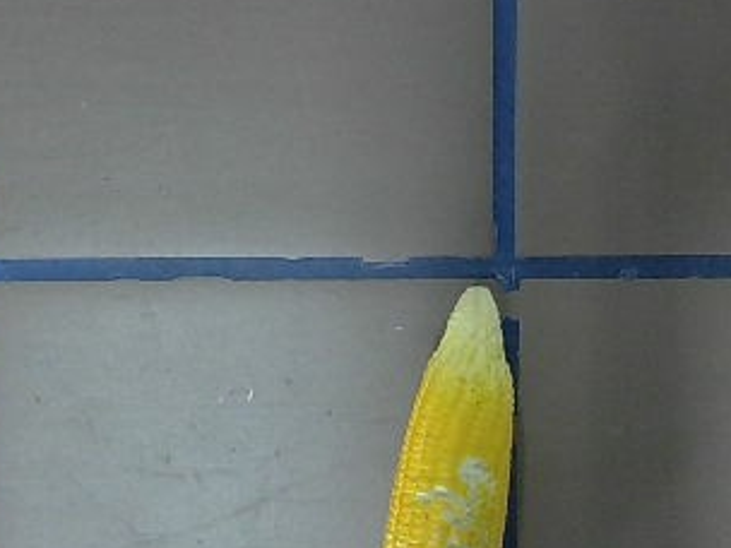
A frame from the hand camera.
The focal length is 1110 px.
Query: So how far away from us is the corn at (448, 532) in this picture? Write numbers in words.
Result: four hundred fifty-three millimetres
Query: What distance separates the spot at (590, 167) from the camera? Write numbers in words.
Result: four hundred eighty-three millimetres
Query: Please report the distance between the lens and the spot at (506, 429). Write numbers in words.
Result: four hundred sixty-five millimetres
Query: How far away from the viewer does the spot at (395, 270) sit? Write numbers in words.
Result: four hundred ninety millimetres
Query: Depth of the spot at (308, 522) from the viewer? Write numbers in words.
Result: five hundred three millimetres
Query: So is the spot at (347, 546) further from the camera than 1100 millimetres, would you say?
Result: no
